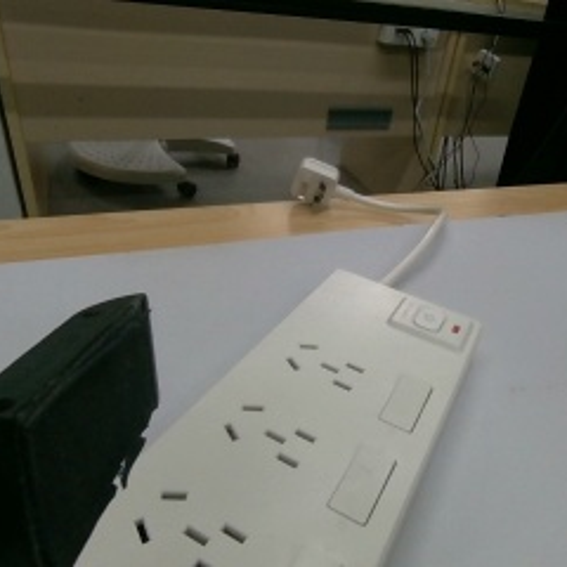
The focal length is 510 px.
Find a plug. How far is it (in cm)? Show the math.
Pixel: (315, 180)
Opposite edges: (295, 175), (335, 191)
Size in pixels = sqrt((335 - 295)^2 + (191 - 175)^2) = 43 px
Physical size ≈ 3.6 cm
Depth = focal length * physical size / size in pixels = 510 * 3.6 / 43 = 42.7 cm
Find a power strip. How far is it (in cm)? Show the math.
Pixel: (275, 480)
Opposite edges: (194, 406), (409, 499)
Size in pixels = sqrt((409 - 194)^2 + (499 - 406)^2) = 234 px
Physical size ≈ 8.4 cm
Depth = focal length * physical size / size in pixels = 510 * 8.4 / 234 = 18.3 cm
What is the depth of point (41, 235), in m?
0.358
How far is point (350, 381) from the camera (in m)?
0.214
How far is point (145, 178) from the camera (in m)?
1.642
